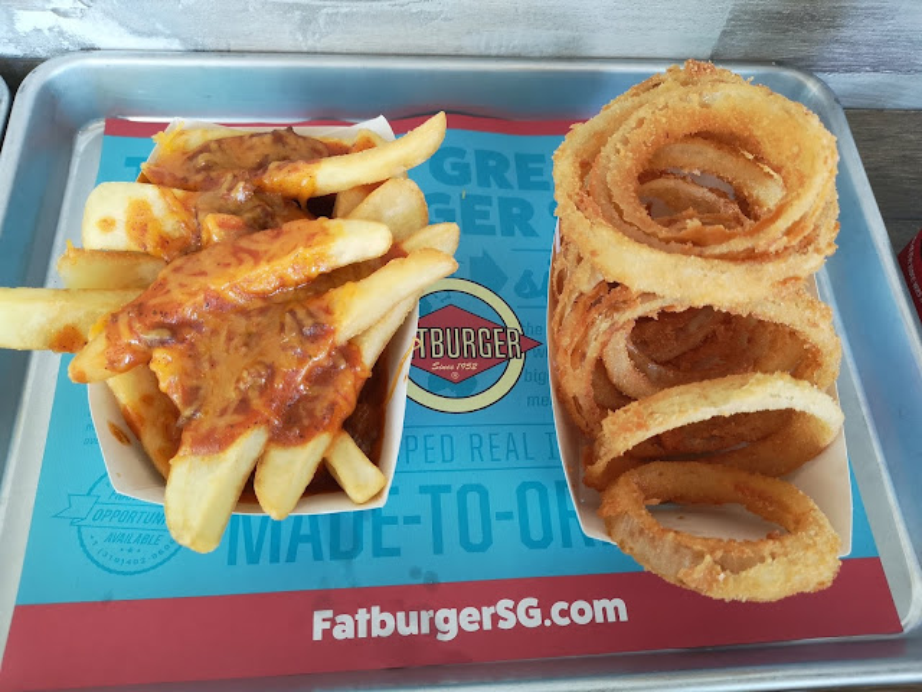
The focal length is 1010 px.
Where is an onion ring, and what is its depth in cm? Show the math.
Position in the image: (733, 129)
Edges: (555, 178), (834, 195)
Apparent size = √((834 - 555)² + (195 - 178)²) = 280 px
True size ≈ 9.2 cm
Depth = focal length × true size / apparent size = 1010 × 9.2 / 280 = 33.2 cm
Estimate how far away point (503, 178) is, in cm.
48.0
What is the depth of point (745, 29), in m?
0.497
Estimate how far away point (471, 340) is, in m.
0.437
